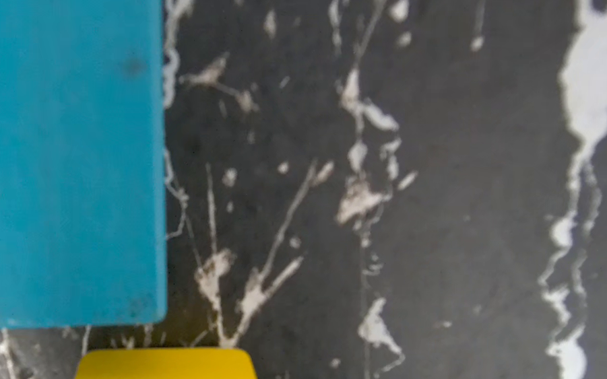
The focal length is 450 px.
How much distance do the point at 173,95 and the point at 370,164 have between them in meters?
0.03

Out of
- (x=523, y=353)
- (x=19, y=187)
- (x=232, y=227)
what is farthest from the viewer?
(x=523, y=353)

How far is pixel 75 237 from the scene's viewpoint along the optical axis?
0.05 m

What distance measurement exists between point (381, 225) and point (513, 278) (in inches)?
1.08

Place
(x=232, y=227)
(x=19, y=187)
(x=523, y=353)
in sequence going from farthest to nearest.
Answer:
(x=523, y=353) > (x=232, y=227) > (x=19, y=187)

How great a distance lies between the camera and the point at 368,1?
0.08 metres

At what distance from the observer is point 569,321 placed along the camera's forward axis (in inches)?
3.91

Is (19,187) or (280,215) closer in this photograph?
(19,187)

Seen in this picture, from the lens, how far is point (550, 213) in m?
0.09

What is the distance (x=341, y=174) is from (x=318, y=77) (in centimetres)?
1.4

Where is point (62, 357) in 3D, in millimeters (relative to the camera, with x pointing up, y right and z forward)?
(-27, -41, 69)

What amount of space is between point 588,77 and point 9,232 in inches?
3.53

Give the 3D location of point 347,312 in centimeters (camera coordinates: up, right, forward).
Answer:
(-2.1, 0.7, 8.5)

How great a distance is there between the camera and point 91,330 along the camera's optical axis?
0.07m

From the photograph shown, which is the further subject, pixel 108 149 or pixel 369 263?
pixel 369 263

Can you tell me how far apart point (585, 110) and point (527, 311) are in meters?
0.03

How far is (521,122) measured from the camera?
8.7 centimetres

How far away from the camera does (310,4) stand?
0.239 feet

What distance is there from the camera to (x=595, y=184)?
0.09 metres

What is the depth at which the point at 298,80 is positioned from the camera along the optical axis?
74 mm

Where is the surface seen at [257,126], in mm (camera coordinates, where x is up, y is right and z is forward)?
(9, -8, 73)

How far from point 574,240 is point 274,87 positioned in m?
0.06
